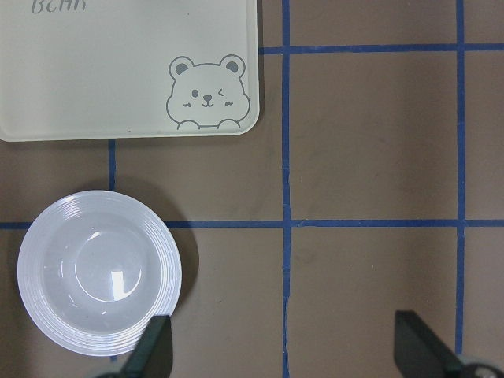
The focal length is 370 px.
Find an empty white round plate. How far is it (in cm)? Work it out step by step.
Location: (98, 282)
Edges: (26, 233), (172, 313)
Size in pixels = √((172 − 26)² + (313 − 233)²) = 166 px
Actual size ≈ 22.1 cm
Distance from the camera = focal length × actual size / size in pixels = 370 × 22.1 / 166 = 49.3 cm
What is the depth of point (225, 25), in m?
0.50
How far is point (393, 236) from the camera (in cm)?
50.3
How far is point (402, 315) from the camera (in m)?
0.14
